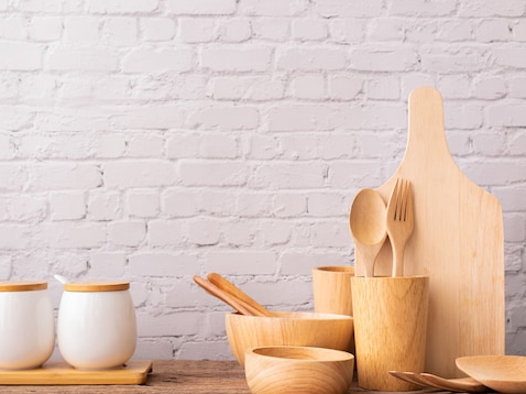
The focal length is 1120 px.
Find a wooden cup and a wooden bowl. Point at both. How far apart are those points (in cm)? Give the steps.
Wooden cup: pixel (390, 329), depth ≈ 123.8 cm
Wooden bowl: pixel (287, 331), depth ≈ 127.6 cm
Offset in the image plane ≈ 11.0 cm
Depth offset = 127.6 − 123.8 = 3.8 cm
Distance = √(offset in the image plane² + depth offset²) = √(11.0² + 3.8²) = 11.6 cm
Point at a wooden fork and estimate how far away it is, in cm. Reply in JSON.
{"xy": [400, 222], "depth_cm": 131.0}
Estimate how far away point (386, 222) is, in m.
1.30
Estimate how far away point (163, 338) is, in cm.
150.3
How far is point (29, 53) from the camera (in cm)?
150.7
